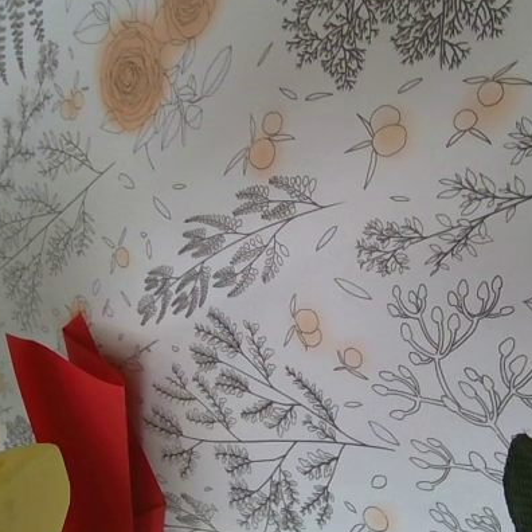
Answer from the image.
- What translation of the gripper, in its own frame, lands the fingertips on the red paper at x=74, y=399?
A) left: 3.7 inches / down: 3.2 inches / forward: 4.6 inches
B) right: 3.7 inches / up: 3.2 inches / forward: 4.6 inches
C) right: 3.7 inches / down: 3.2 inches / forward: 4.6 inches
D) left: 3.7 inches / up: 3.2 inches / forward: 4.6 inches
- A)
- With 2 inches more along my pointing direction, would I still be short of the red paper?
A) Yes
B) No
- A)
